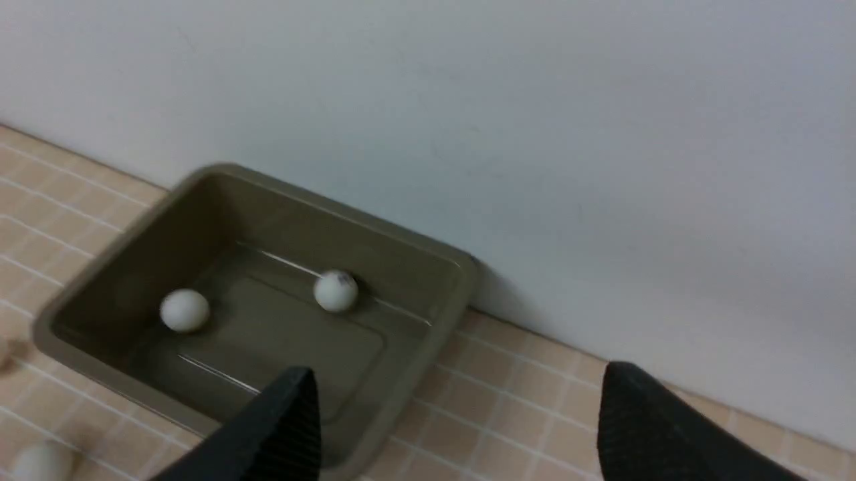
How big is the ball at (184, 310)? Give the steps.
Physical size ≈ 4.2 cm
Endpoints: (160, 310), (208, 310)
Apparent size = 208 − 160 = 48 px
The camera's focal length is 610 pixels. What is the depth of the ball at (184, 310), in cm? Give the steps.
Depth = focal length × physical size ÷ apparent size = 610 × 4.2 ÷ 48 = 53.4 cm
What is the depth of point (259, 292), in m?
0.601
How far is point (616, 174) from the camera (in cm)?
39.3
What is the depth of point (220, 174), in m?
0.580
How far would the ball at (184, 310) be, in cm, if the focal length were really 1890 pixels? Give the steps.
Depth = focal length × physical size ÷ apparent size = 1890 × 4.2 ÷ 48 = 165.4 cm
